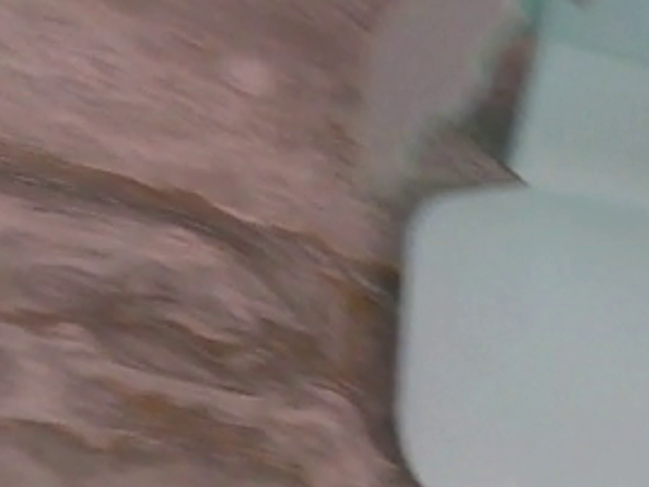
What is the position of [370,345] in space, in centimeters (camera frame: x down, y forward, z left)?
(2.4, 22.0, -1.1)

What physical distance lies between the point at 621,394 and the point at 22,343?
13.7 cm

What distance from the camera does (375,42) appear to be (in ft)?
0.832

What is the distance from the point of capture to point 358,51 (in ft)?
0.824

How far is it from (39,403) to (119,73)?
79 millimetres

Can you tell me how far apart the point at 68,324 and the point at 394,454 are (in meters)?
0.074

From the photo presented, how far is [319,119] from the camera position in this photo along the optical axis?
0.241 meters

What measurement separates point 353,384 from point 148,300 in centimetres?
4.8

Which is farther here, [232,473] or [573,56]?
[573,56]

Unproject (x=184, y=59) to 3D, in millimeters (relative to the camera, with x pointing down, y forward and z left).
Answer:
(-44, 239, 32)

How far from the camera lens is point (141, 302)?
213mm

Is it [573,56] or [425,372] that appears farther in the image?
[573,56]

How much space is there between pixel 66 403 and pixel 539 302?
0.365ft

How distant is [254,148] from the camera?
0.234 m

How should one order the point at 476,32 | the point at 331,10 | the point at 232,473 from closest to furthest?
the point at 476,32 → the point at 232,473 → the point at 331,10

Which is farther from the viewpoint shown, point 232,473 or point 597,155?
point 597,155

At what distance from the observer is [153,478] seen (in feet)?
0.651

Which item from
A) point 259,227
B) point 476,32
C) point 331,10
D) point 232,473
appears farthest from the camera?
point 331,10

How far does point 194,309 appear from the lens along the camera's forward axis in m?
0.215

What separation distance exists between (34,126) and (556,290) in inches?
4.99

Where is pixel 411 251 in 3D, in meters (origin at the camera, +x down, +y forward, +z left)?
(0.002, 0.232, -0.021)

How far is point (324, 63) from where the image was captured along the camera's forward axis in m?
0.247

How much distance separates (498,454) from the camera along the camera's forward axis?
21.6 cm
